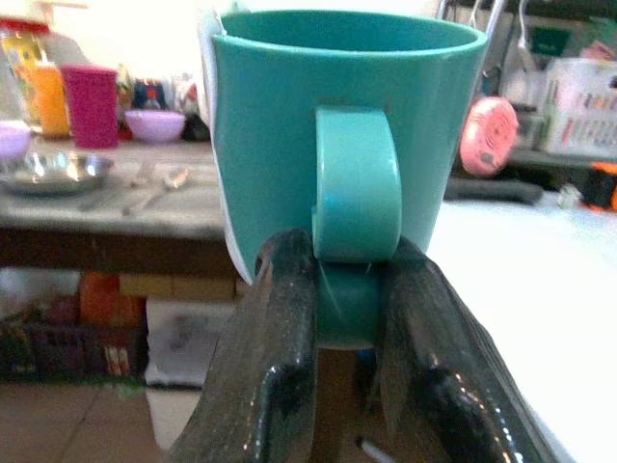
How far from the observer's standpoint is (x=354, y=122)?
0.257 feet

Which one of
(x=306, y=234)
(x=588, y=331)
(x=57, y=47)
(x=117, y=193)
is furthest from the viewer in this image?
(x=57, y=47)

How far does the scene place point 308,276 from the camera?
7.3 cm

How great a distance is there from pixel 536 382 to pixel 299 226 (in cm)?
23.7

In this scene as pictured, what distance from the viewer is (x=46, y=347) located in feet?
3.59

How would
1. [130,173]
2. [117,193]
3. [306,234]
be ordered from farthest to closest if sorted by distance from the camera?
[130,173] > [117,193] > [306,234]

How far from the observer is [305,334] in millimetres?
60

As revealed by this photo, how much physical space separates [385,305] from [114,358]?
48.93 inches

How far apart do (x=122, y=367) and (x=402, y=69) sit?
1.27 meters

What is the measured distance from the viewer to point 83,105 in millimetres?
798

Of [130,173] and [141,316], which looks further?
[141,316]

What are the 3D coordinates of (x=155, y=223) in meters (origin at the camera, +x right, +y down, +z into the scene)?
(-0.189, -0.006, 0.492)

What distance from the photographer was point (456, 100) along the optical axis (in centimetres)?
9.5

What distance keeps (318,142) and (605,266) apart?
0.53 m

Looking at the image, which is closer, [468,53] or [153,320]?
[468,53]

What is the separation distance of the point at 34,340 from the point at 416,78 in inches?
51.60

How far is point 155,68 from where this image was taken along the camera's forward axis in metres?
1.04

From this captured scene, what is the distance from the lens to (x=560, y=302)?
365 millimetres

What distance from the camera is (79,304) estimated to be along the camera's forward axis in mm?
1077

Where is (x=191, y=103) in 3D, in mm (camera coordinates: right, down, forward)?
(-304, -328, 1033)

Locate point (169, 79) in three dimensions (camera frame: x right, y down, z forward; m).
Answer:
(-0.365, -0.395, 1.040)
